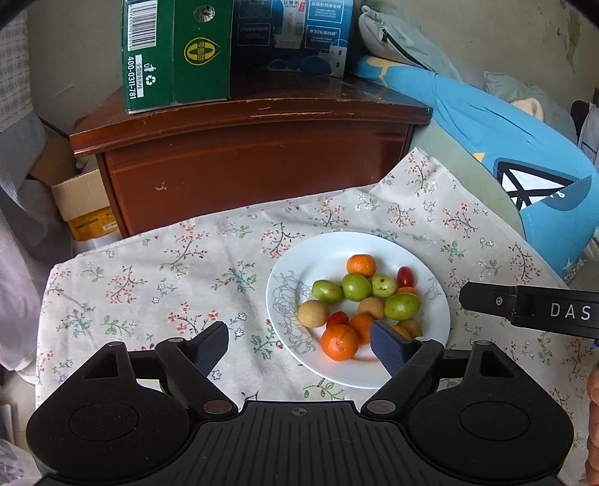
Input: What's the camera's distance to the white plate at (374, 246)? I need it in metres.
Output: 0.349 metres
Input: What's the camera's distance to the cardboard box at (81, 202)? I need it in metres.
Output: 0.360 metres
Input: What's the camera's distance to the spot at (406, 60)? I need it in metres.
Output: 0.379 metres
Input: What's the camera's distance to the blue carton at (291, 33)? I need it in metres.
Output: 0.398 metres
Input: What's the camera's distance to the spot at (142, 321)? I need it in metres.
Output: 0.255 metres
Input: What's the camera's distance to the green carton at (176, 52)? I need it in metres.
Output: 0.195 metres
